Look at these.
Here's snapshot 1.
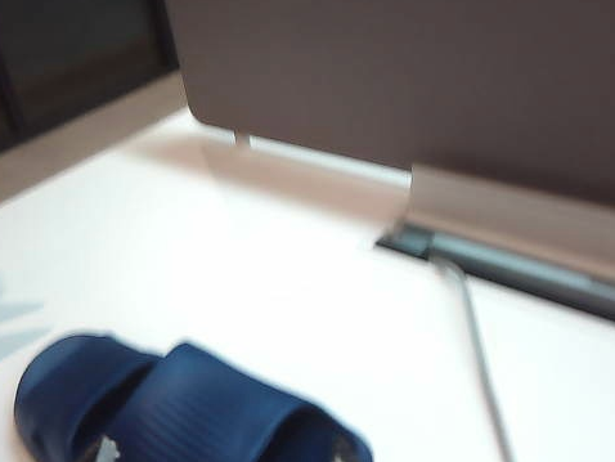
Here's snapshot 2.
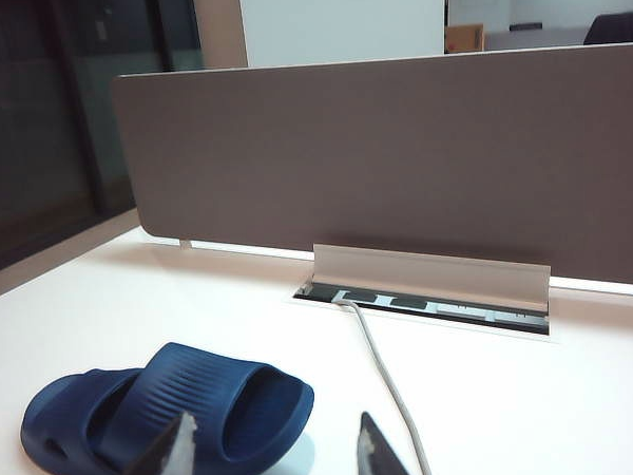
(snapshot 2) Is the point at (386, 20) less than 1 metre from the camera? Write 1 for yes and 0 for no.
0
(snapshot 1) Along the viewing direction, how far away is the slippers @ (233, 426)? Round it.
The depth is 0.35 metres.
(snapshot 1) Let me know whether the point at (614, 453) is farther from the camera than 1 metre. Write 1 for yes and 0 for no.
0
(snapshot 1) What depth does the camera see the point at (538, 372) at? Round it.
That's 0.50 metres.
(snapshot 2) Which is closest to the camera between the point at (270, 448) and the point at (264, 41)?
That's the point at (270, 448).
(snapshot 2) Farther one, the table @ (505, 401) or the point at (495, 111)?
That would be the point at (495, 111).
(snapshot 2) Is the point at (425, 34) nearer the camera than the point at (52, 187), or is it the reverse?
The point at (425, 34) is closer.
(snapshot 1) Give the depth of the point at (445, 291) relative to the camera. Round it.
Close to 0.60 metres.
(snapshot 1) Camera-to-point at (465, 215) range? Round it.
About 0.68 metres from the camera.
